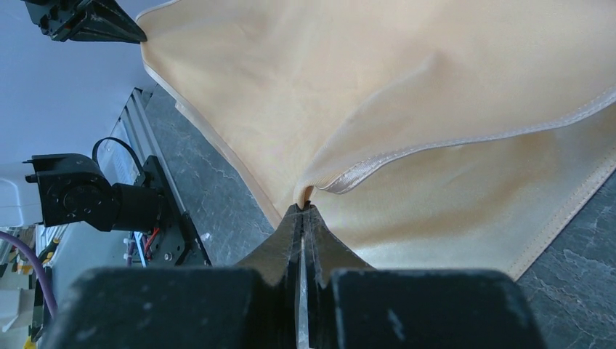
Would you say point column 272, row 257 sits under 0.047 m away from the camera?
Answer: No.
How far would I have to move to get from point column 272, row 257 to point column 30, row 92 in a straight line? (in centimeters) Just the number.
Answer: 68.8
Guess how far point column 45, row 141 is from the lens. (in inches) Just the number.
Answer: 24.0
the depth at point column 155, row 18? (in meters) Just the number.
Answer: 0.396
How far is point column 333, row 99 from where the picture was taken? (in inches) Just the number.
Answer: 11.6
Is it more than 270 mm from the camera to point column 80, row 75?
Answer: Yes.
